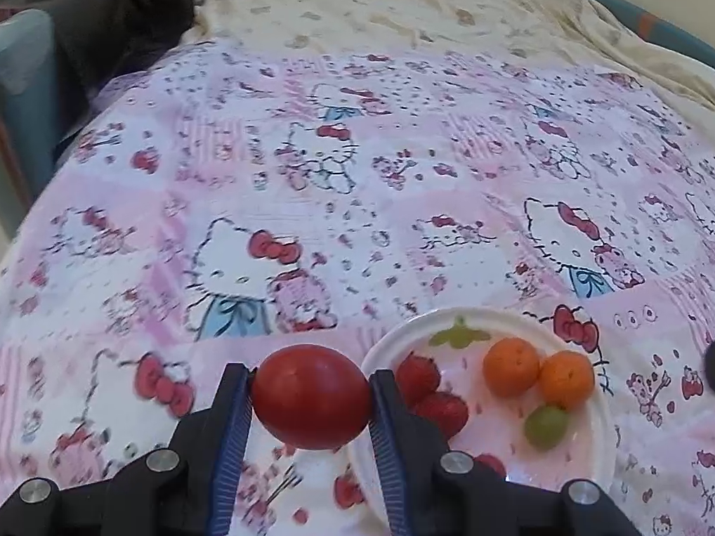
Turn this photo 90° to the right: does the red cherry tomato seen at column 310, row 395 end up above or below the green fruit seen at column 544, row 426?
above

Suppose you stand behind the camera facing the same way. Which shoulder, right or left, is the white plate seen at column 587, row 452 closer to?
right

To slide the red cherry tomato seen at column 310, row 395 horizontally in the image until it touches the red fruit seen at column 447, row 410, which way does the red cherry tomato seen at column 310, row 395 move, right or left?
right

